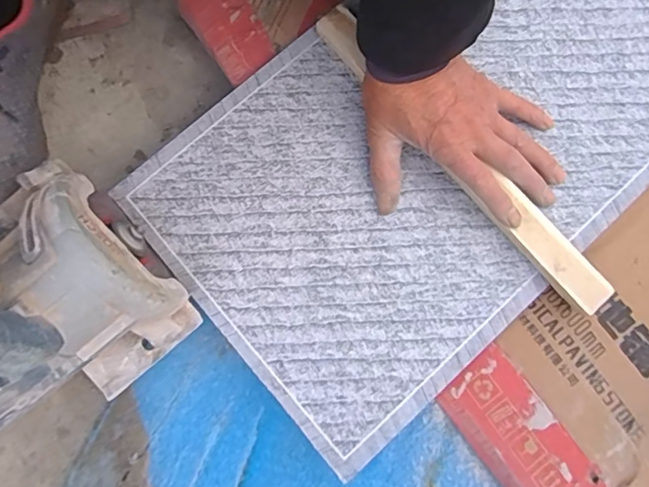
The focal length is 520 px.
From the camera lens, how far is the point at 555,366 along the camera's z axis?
43.1cm

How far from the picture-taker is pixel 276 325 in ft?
1.427

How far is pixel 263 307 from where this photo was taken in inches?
17.15

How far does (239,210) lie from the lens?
44.0 cm

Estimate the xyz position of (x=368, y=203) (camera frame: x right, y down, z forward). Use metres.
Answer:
(0.039, -0.035, 0.437)

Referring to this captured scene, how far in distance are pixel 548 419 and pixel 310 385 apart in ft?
0.623

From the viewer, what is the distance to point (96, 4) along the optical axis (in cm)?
53.9

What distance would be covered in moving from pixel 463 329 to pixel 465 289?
32 millimetres

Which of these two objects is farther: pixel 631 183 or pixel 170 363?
pixel 170 363

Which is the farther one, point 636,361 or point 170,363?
point 170,363

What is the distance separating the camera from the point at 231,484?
0.491 metres

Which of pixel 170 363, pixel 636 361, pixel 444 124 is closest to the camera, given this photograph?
pixel 444 124

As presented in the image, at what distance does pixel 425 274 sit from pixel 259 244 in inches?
5.49

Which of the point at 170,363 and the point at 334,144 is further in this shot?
the point at 170,363

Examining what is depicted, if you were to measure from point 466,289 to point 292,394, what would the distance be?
0.162 m

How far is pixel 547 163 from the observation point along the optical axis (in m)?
0.420

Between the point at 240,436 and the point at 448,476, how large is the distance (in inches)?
7.18

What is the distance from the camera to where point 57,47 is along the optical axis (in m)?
0.533

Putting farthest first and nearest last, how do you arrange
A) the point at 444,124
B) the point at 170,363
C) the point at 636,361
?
1. the point at 170,363
2. the point at 636,361
3. the point at 444,124

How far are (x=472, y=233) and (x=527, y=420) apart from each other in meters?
0.151

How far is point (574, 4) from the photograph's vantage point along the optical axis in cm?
43.9

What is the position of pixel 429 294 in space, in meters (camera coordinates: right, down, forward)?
(0.088, 0.040, 0.433)

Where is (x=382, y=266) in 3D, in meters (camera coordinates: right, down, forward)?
(0.050, 0.017, 0.435)
